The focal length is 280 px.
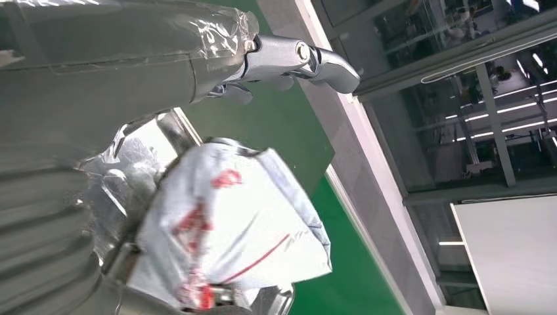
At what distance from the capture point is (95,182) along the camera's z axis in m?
0.27

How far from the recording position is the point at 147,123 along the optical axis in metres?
0.31

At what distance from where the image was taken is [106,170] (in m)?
0.28
